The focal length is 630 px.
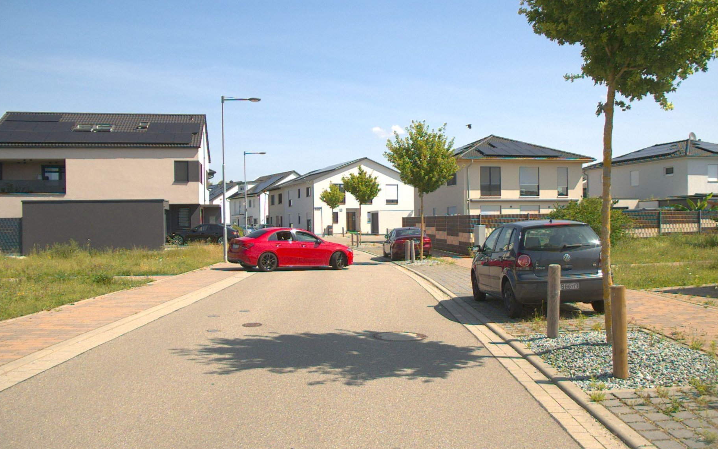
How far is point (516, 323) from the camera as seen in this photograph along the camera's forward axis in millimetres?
9333

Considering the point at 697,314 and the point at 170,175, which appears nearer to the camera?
the point at 697,314

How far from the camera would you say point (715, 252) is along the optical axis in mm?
18122

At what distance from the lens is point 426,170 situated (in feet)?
84.5

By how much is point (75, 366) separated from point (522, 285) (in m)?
6.21

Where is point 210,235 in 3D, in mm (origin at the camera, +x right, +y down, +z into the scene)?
(-9725, 721, 41595)

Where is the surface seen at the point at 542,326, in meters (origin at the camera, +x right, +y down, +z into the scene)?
(2.57, 1.35, 8.82)

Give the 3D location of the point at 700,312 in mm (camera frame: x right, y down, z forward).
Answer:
(5149, 1258, 9499)

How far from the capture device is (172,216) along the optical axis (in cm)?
4380

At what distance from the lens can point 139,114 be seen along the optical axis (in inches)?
1850

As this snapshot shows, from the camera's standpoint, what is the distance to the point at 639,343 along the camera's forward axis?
7095 mm

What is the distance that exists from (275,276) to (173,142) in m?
27.2

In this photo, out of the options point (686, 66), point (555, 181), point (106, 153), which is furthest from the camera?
point (555, 181)

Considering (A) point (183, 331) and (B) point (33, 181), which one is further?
(B) point (33, 181)

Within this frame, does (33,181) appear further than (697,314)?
Yes

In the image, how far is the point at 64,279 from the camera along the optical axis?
1609 cm

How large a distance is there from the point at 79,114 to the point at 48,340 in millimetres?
42527

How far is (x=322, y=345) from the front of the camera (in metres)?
7.92

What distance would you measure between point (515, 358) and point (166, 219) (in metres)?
38.9

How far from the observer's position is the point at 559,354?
696 cm

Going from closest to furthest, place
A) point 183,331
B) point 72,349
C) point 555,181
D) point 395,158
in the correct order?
point 72,349 < point 183,331 < point 395,158 < point 555,181

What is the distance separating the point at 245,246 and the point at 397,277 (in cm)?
509

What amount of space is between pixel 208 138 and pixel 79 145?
35.1ft
